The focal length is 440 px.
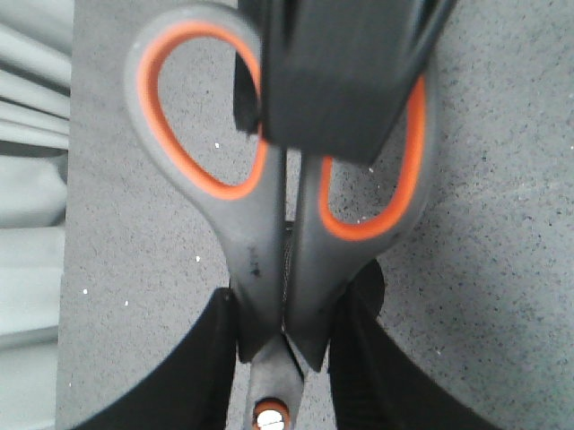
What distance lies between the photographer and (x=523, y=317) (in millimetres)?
309

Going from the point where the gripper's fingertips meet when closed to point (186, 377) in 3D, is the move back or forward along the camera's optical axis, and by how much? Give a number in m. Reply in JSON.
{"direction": "back", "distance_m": 0.043}

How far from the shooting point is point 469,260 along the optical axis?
1.092ft

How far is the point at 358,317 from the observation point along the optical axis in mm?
95

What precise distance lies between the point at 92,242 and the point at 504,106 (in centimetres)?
47.9

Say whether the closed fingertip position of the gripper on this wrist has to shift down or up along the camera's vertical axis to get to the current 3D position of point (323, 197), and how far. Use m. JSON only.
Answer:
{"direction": "up", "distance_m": 0.033}

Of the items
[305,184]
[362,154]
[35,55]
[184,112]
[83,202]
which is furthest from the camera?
[35,55]

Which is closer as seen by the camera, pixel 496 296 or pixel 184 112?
pixel 496 296

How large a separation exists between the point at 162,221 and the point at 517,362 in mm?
369

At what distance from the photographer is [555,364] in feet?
0.968

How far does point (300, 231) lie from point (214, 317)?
1.10 inches

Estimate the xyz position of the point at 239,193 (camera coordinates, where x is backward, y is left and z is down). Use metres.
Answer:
(-0.102, 0.011, -0.001)

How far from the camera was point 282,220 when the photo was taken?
10.6 centimetres

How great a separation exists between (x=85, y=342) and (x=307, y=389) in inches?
11.63

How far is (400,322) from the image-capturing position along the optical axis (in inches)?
13.79

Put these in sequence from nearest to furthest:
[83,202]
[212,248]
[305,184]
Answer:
[305,184]
[212,248]
[83,202]

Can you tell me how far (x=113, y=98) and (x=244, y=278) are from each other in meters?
0.552

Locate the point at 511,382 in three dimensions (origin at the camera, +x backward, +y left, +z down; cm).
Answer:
(-30.6, -15.3, 12.7)

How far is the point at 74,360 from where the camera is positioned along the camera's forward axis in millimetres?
530

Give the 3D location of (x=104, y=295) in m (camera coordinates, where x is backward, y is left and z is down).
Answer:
(-0.528, 0.217, 0.116)

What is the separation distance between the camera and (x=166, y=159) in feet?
0.326

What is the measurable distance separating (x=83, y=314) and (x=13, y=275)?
92 millimetres

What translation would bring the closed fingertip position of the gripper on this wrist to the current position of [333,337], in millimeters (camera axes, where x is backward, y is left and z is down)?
(11, -11, 0)

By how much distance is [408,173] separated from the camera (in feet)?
0.357

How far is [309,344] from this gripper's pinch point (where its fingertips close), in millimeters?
9

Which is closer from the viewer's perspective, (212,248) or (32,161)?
(212,248)

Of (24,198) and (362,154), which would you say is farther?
(24,198)
